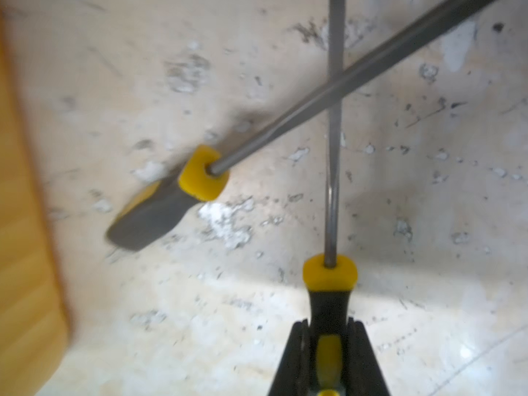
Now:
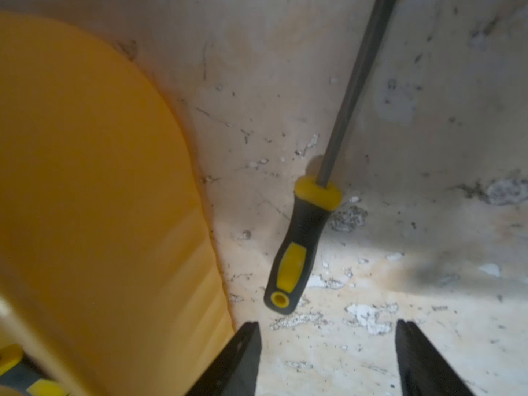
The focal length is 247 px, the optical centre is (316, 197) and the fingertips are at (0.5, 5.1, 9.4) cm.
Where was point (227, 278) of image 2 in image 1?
[44, 181]
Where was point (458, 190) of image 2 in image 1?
[295, 32]
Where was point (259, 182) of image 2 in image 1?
[81, 19]
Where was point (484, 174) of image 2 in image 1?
[316, 11]
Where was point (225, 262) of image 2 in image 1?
[41, 153]
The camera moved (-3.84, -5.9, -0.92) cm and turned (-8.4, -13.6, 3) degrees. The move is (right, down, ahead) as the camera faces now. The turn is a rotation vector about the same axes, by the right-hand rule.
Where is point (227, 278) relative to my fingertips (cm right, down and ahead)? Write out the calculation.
Same point in image 1: (44, 181)
Lens distortion: small
With the camera's turn undone = (44, 181) rotated by (8.4, 13.6, -3) degrees = (145, 161)
Disparity in y = 161 - 278 = -117 px
Pixels from centre = 161 - 197 = -36 px
Depth = (focal length · move down - pixels from centre · move ahead) / disparity = (247 · (-5.9) - (-36) · (-0.92)) / (-117) = (-1457.3 - 33.12) / (-117) = -1490.42 / (-117) = 12.7 cm
Right of the camera ≈ -4.6 cm
Down from the camera ≈ 3.9 cm
Offset = (right, down, depth) - fingertips = (-4.6, 3.9, 12.7) - (0.5, 5.1, 9.4) = (-5.1, -1.2, 3.3) cm
If I closed now, would that point be between the fingertips? no
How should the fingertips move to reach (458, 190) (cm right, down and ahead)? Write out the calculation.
Same point in image 1: (295, 32)
Lens distortion: small
With the camera's turn undone = (295, 32) rotated by (8.4, 13.6, -3) degrees = (344, -27)
Disparity in y = -27 - 190 = -217 px
Pixels from centre = -27 - 197 = -224 px
Depth = (focal length · move down - pixels from centre · move ahead) / disparity = (247 · (-5.9) - (-224) · (-0.92)) / (-217) = (-1457.3 - 206.08) / (-217) = -1663.38 / (-217) = 7.7 cm
Right of the camera = (x - centre x) · depth / focal length = (458 - 316) · 7.7 / 247 = 4.4 cm
Down from the camera = (y - centre y) · depth / focal length = (190 - 197) · 7.7 / 247 = -0.2 cm
Offset = (right, down, depth) - fingertips = (4.4, -0.2, 7.7) - (0.5, 5.1, 9.4) = (3.9, -5.3, -1.7) cm
If I closed now, would that point be between the fingertips? no
